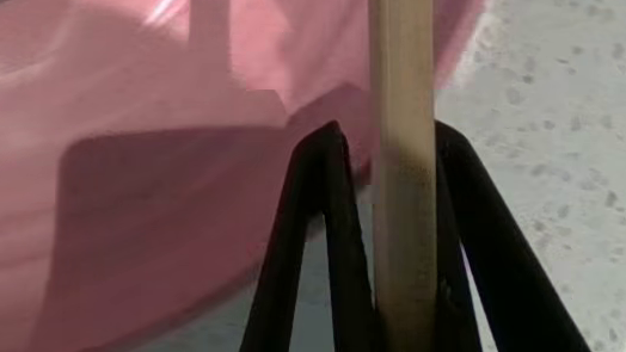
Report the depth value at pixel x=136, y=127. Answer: 14.2 cm, roughly.
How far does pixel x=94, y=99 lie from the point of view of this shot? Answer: Close to 14.1 cm.
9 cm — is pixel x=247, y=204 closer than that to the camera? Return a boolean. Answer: false
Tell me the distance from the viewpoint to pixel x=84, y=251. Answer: Roughly 13.7 cm.
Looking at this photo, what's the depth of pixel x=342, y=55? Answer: Depth: 14.5 cm.
